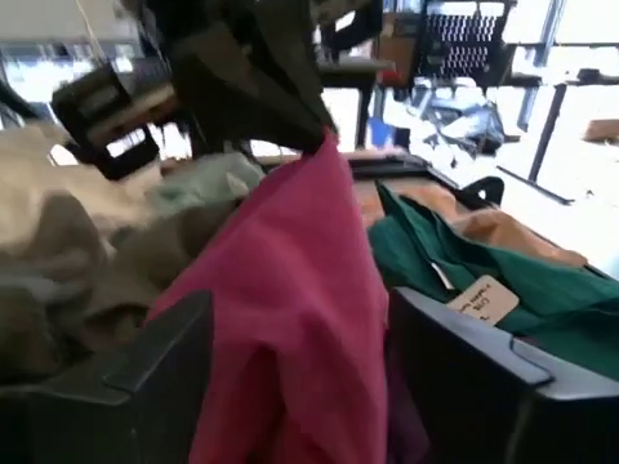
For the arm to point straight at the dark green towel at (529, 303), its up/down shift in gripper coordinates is 0.100 m down.
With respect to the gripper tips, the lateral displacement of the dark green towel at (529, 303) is 0.183 m right.
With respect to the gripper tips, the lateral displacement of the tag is 0.147 m right.
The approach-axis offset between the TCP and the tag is 0.173 m.
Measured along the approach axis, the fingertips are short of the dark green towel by 0.174 m.
